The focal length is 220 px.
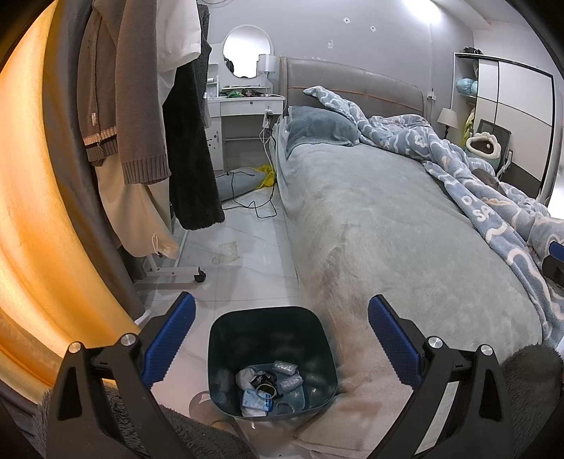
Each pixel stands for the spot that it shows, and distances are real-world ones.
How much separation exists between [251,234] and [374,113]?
1.554 meters

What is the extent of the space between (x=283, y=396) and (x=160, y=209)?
1.985 feet

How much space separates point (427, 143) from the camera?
819 mm

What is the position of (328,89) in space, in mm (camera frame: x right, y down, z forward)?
(401, -1213, 1493)

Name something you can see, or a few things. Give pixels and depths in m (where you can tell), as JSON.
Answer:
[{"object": "bed", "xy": [387, 229], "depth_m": 0.393}, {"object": "dark teal trash bin", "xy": [271, 325], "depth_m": 0.447}, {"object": "crumpled scrap", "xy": [225, 252], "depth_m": 0.990}, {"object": "clothes rack", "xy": [176, 272], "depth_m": 0.793}, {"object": "orange curtain", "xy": [32, 212]}]

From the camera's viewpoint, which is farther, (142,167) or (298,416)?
(142,167)

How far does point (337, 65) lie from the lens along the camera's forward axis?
4.720 ft

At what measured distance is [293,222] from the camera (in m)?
0.838

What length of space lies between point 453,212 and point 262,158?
1669 millimetres

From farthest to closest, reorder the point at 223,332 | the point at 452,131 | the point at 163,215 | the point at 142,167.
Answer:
the point at 452,131
the point at 163,215
the point at 223,332
the point at 142,167

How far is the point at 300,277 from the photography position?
660 millimetres

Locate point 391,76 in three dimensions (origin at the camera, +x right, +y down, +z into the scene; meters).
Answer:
(1.115, -1.589, 1.537)

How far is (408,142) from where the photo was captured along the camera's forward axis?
36.33 inches

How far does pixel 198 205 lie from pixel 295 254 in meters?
0.367

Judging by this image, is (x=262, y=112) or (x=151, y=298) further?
(x=262, y=112)

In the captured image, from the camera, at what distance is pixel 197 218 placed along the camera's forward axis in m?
0.637

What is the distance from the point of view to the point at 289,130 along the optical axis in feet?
3.672

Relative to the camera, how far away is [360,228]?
414 mm
